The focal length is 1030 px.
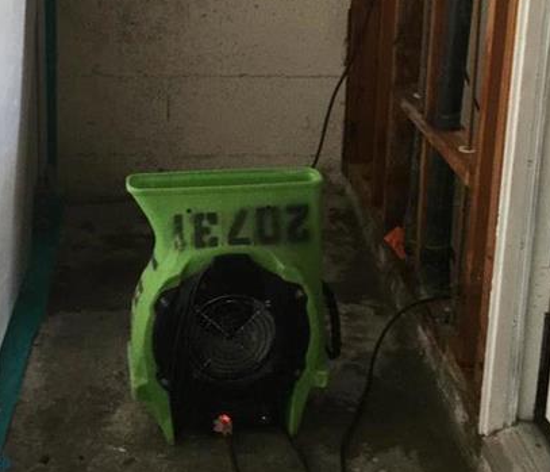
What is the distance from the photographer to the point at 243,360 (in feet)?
7.60

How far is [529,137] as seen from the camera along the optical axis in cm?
202

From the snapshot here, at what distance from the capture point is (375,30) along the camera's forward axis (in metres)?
3.61

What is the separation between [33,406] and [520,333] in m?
1.16

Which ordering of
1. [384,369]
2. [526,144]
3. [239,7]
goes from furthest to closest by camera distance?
1. [239,7]
2. [384,369]
3. [526,144]

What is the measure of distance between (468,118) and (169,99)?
1332 millimetres

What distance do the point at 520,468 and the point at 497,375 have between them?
193 mm

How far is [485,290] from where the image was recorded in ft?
7.31

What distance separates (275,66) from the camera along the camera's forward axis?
370cm

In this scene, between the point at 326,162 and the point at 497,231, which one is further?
the point at 326,162

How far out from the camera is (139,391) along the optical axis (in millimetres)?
2310

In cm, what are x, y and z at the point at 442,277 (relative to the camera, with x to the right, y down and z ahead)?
(46, 11, 282)

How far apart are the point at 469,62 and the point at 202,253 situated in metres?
1.03

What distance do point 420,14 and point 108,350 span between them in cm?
130

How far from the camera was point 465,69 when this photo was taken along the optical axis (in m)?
2.60

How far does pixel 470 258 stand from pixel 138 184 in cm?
75

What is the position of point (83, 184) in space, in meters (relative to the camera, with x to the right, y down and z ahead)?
(-0.71, -0.19, 3.76)

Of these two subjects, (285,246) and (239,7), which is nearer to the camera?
(285,246)

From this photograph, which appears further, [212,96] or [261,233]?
[212,96]

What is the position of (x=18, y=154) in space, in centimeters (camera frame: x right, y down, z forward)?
(-71, -22, 280)

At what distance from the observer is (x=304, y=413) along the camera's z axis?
8.22 ft

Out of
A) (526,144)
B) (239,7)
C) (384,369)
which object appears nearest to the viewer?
(526,144)

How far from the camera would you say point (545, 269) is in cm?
213
